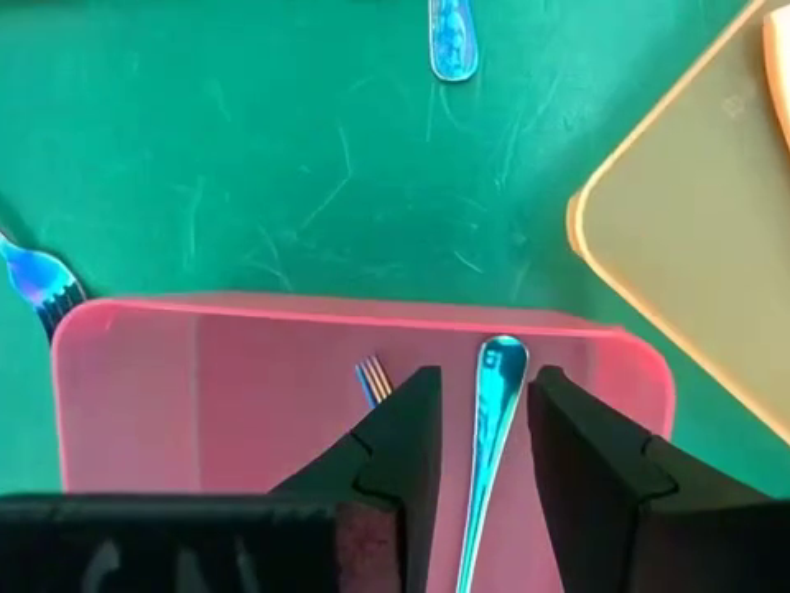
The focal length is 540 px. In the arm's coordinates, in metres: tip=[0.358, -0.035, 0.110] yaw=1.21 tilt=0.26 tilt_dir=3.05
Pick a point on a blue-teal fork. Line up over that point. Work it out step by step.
Blue-teal fork: pixel (45, 282)
Going straight down, the gripper lands at: (482, 323)
Error right in the image ≈ -0.189 m
Error up in the image ≈ 0.013 m
Image right, in the arm's axes = (cos(yaw), sin(yaw)) = (cos(1.21), sin(1.21)) = (0.353, 0.936)
Image up, in the arm's axes = (-sin(yaw), cos(yaw)) = (-0.936, 0.353)
Move = error right × image right + error up × image up = -0.189 × (0.353, 0.936) + 0.013 × (-0.936, 0.353) = (-0.079, -0.172) m
New position = tip + move = (0.358, -0.035) + (-0.079, -0.172) = (0.279, -0.207) m
Length of the move = √((-0.079)² + (-0.172)²) = 0.189 m
Lined up to begin with (within 0.02 m)? 0.189 ≥ 0.02, so no
